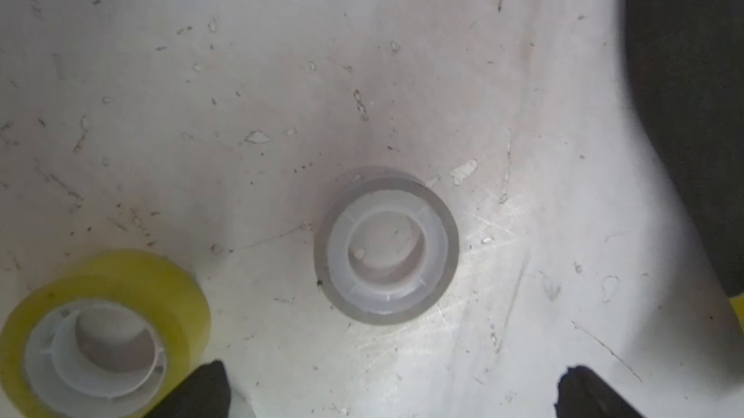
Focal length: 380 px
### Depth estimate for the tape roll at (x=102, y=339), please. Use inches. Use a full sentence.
The depth at the tape roll at (x=102, y=339) is 4.8 inches.

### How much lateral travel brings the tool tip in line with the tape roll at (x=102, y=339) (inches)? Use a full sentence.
To line the gripper up with the tape roll at (x=102, y=339), it needs to move 3.7 inches left.

